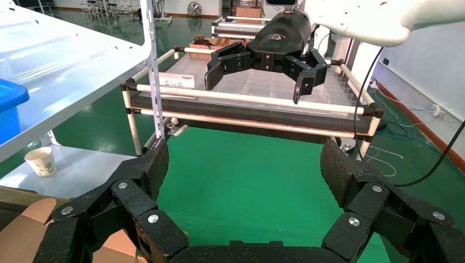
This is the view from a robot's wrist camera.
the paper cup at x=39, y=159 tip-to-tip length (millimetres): 95
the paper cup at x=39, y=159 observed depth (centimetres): 76
